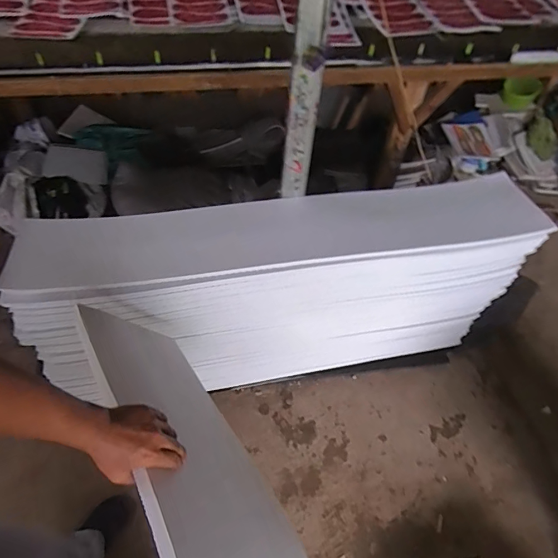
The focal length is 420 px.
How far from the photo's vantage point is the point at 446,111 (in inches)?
97.99

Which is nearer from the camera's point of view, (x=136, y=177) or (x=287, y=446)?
(x=287, y=446)

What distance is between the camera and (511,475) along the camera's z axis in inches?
55.30

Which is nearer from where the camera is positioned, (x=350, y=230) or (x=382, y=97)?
(x=350, y=230)

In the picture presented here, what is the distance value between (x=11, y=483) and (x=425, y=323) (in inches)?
57.69

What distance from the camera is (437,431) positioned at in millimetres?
1499

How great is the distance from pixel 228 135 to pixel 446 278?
4.928 feet

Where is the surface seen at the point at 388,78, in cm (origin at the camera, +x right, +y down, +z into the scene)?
(41.6, -76.6, 160.9)

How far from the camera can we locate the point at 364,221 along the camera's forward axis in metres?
1.23

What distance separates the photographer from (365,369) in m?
1.61

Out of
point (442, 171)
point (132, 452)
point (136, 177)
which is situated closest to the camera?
point (132, 452)

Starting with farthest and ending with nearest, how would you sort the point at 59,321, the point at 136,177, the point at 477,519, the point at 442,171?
1. the point at 442,171
2. the point at 136,177
3. the point at 477,519
4. the point at 59,321

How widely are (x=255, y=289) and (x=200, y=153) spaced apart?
1.35 metres

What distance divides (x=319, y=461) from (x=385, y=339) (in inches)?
18.77

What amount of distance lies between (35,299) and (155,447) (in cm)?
59.2

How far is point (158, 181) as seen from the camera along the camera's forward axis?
2019 millimetres

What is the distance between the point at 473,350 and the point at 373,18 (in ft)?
4.98

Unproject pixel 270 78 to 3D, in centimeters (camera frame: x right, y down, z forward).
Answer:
(-3.2, -74.9, 156.4)

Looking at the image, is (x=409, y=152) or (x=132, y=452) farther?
(x=409, y=152)

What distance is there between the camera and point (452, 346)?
1.62m

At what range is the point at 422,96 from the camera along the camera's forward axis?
1.73 metres

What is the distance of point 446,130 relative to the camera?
2232 mm

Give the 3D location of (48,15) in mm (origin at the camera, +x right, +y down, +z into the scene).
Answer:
(-912, -1044, 1624)
